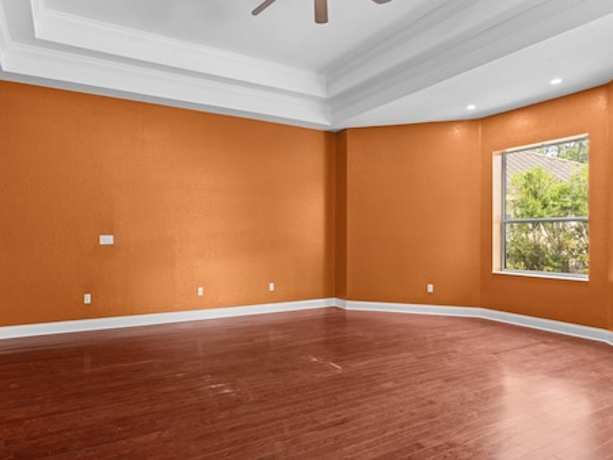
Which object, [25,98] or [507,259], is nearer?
[25,98]

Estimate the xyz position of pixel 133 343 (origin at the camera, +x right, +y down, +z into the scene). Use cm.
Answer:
(-189, 124, 407)

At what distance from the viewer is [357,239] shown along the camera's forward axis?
6.40 meters

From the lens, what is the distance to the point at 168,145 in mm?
5141

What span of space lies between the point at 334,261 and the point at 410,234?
4.31ft

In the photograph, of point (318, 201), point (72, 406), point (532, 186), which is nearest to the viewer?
point (72, 406)

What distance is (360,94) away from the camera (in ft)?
18.1

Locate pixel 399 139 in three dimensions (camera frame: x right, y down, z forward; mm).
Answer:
(1417, -1413, 6243)

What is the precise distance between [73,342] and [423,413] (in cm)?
358

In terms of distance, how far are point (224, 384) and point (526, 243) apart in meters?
4.58

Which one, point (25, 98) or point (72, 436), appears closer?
point (72, 436)

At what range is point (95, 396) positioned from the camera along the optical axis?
8.93ft

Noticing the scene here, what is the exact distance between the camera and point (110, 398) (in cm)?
271

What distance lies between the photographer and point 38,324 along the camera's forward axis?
4241 millimetres

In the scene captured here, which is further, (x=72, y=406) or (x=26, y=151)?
(x=26, y=151)

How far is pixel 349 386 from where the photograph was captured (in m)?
3.10

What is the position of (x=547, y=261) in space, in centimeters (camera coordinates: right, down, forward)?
(312, 41, 540)

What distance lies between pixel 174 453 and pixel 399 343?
2906mm

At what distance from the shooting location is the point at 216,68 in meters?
4.83

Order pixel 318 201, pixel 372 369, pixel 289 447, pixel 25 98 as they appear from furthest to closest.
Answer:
pixel 318 201 → pixel 25 98 → pixel 372 369 → pixel 289 447

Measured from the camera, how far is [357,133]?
6.39 meters

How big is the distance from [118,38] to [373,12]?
277 cm

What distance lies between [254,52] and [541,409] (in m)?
4.63
